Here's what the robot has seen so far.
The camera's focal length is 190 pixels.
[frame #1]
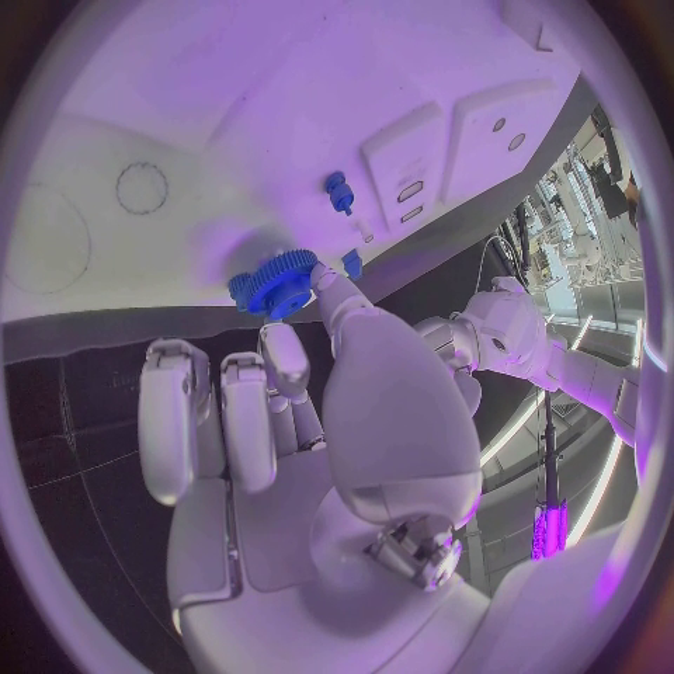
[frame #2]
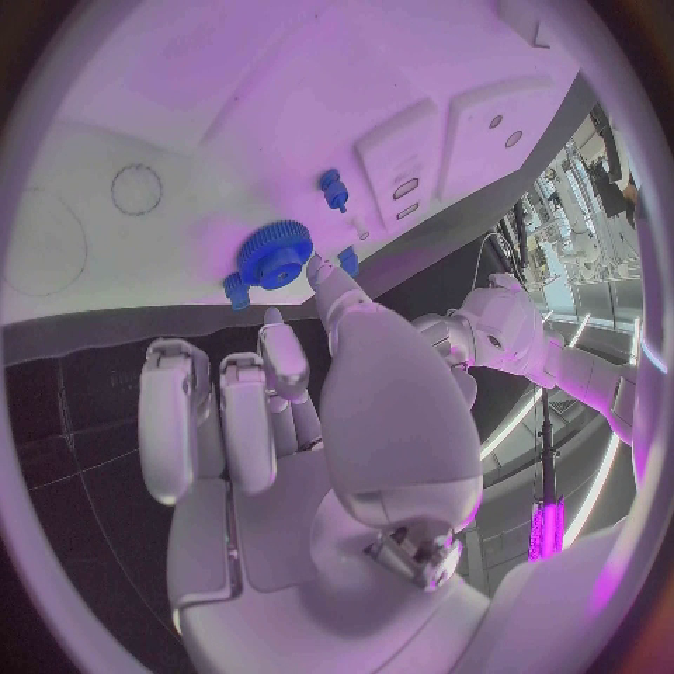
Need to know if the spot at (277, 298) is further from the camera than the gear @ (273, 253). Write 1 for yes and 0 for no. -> 1
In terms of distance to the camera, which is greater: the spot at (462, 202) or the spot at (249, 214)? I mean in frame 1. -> spot at (462, 202)
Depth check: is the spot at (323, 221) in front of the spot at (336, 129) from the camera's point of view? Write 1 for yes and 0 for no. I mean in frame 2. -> 0
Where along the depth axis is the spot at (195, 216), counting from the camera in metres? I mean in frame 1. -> 0.077
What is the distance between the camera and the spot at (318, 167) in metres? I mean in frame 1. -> 0.090
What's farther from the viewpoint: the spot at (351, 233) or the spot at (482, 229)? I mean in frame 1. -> spot at (482, 229)
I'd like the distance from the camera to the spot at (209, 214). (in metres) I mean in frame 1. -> 0.081
